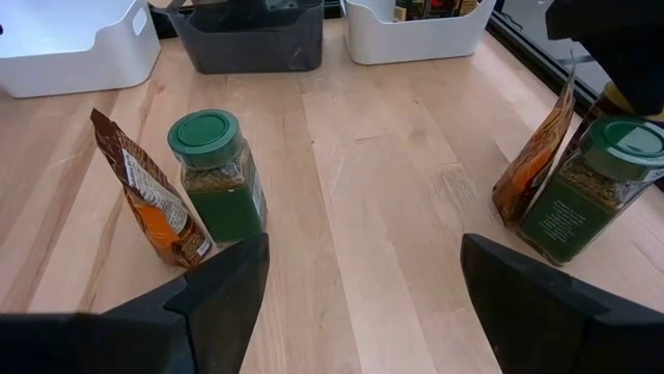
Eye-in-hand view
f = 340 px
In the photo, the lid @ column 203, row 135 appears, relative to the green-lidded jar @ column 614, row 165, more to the left.
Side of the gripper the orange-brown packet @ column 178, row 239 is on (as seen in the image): left
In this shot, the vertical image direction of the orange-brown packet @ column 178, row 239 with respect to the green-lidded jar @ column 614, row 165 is down.
